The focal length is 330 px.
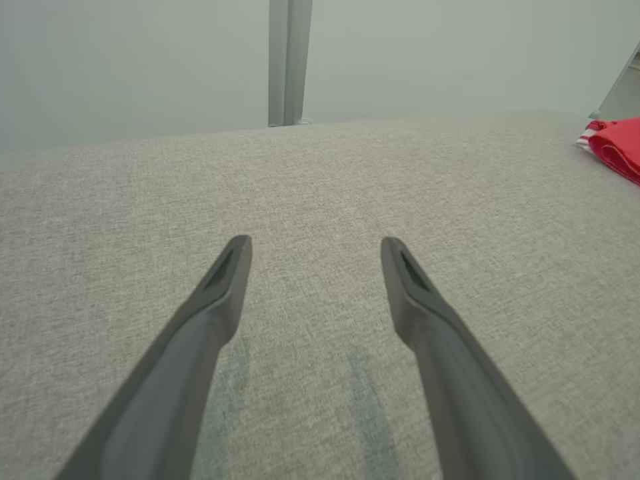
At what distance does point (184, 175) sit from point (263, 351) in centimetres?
14.5

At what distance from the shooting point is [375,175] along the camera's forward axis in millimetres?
245

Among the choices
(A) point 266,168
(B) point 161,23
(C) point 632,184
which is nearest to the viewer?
(A) point 266,168

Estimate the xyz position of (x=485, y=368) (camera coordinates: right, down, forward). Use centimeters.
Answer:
(3.3, 2.5, 6.6)

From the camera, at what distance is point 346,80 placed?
0.626 meters

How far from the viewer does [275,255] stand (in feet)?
0.557

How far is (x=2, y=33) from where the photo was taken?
1.209ft

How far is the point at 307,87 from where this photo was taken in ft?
1.980

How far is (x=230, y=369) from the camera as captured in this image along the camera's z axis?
0.405 ft

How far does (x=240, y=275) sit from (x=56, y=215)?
0.512 feet

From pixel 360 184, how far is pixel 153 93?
17.27 inches

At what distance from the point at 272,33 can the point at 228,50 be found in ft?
0.257

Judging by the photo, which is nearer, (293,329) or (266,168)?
(293,329)

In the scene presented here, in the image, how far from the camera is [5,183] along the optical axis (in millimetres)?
195

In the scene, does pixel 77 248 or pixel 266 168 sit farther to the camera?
pixel 266 168

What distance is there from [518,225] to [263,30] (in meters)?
0.487

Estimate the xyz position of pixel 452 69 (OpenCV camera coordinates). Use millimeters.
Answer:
(289, -373, 705)

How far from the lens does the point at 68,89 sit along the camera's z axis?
1.444 feet

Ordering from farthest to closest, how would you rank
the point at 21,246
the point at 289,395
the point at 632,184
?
the point at 632,184
the point at 21,246
the point at 289,395

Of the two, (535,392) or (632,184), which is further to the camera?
(632,184)

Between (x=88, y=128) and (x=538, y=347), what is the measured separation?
2.021ft

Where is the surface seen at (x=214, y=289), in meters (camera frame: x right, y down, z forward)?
(-0.027, 0.012, 0.081)

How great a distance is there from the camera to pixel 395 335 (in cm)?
14.5
